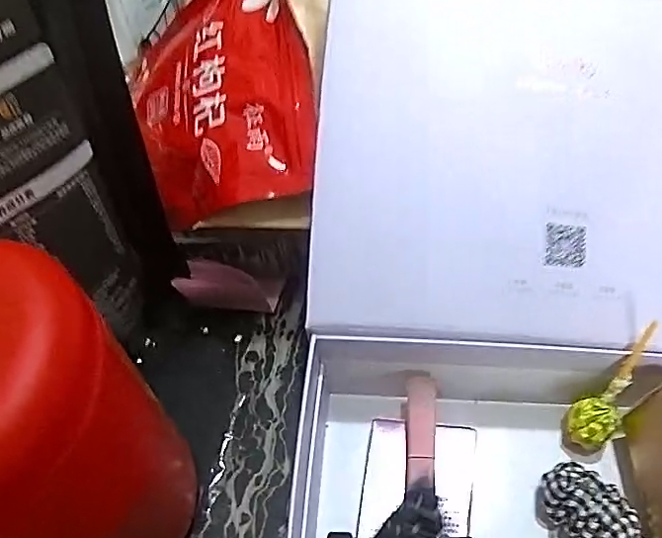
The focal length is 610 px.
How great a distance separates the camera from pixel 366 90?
268 mm

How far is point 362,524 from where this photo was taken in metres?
0.26

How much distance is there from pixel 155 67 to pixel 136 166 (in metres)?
0.10

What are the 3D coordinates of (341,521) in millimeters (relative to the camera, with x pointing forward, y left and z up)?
(261, -4, -115)

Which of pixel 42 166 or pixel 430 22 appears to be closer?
pixel 42 166

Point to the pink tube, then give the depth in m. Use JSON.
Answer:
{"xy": [419, 479], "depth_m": 0.238}

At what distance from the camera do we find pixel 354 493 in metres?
0.27

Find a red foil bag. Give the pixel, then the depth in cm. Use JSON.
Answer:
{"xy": [229, 103], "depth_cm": 28.3}

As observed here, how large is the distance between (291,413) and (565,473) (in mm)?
138

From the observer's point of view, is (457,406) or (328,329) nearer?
(328,329)

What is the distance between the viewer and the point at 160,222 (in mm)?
294

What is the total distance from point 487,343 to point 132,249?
6.80 inches

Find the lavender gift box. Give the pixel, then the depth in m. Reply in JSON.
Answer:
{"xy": [298, 518], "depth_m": 0.224}

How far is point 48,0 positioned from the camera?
19.4cm

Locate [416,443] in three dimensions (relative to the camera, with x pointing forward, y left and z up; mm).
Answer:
(254, -37, -75)

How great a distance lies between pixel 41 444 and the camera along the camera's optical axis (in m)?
0.16

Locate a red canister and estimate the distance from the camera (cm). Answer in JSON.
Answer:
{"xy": [22, 419], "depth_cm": 15.2}

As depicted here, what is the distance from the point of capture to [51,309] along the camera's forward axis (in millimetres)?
171

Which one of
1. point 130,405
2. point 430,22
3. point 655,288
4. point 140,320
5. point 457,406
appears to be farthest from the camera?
point 140,320

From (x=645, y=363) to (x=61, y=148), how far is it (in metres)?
0.27

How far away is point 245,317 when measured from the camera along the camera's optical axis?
0.34m
